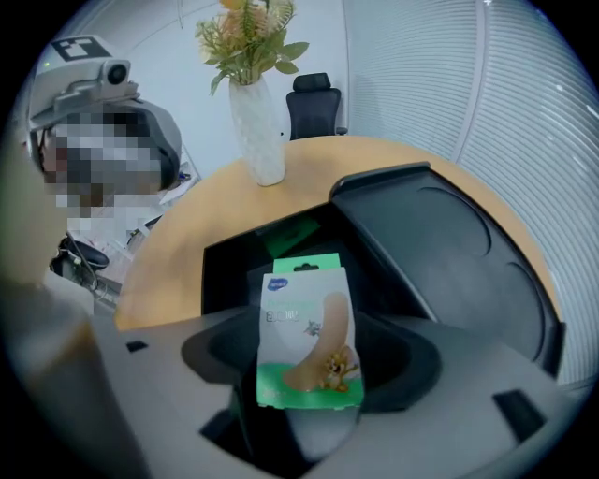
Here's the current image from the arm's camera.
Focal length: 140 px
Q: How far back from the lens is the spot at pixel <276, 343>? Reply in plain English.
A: Around 8.4 centimeters.
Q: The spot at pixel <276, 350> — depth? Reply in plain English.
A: 8.2 centimeters, roughly.
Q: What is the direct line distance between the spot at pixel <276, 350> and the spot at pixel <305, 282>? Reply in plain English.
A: Looks like 5.4 centimeters.
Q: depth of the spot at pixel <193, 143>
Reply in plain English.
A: Depth: 120.1 centimeters.
